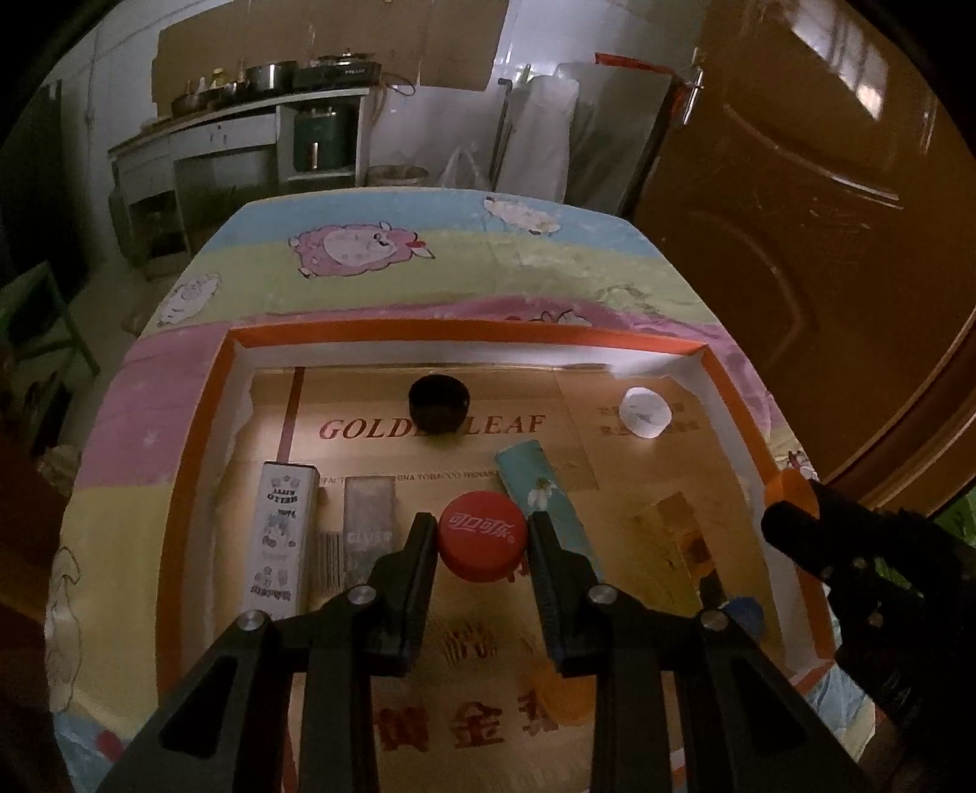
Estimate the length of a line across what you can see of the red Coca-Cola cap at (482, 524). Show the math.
Physical size ≈ 3.0 cm
Edges: (482, 491), (482, 582)
Apparent size = 582 - 491 = 91 px
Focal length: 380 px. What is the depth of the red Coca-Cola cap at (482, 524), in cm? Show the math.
Depth = focal length · physical size / apparent size = 380 · 3.0 / 91 = 12.5 cm
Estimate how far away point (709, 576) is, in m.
0.136
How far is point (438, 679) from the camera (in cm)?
11.6
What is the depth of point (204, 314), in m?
0.210
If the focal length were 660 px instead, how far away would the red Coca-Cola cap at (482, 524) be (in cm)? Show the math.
Depth = focal length · physical size / apparent size = 660 · 3.0 / 91 = 21.8 cm
